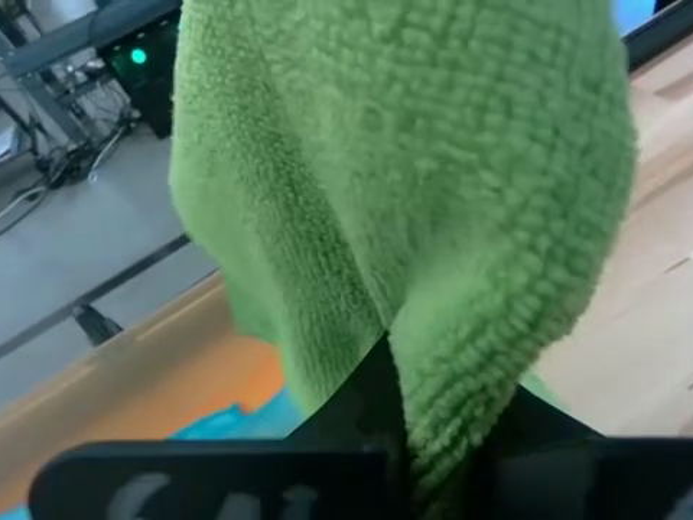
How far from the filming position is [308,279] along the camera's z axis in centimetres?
10.2

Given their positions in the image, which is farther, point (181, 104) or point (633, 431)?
point (633, 431)

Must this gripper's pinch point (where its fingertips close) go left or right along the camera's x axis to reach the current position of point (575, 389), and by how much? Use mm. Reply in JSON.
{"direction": "right", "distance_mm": 94}

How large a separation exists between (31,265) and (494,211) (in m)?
2.44

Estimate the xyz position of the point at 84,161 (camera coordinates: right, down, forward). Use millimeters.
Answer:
(-1398, -528, 2556)

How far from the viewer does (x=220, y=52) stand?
0.08 meters

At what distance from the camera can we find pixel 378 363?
0.08 m

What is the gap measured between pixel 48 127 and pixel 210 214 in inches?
124.29

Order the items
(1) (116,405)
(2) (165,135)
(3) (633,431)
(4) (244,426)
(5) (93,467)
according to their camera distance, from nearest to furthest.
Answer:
(5) (93,467) → (3) (633,431) → (4) (244,426) → (1) (116,405) → (2) (165,135)

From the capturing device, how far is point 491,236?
0.198ft

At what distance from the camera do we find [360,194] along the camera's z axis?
0.07 m

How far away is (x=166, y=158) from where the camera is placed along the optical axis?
2310mm

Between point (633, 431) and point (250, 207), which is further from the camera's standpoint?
point (633, 431)

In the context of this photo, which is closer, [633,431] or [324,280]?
[324,280]

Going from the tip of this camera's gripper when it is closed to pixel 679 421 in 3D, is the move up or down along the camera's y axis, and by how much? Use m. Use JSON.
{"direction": "down", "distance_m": 0.050}

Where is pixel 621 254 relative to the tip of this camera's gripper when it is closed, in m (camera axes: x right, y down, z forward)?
(0.140, -0.023, 0.147)

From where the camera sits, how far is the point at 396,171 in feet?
0.22

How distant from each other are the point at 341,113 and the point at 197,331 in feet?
0.78

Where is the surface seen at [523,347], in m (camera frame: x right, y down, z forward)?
(0.023, 0.012, 0.061)

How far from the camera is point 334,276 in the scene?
0.10m

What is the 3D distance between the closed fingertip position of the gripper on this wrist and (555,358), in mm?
154

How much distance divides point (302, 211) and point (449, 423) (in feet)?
0.17

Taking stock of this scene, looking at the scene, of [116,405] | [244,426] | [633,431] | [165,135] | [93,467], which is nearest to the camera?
[93,467]

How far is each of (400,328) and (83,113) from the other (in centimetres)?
314.5

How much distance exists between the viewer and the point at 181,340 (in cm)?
28.1

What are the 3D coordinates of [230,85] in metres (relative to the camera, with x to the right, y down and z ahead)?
(-0.021, -0.032, 0.086)

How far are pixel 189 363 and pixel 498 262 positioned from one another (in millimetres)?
265
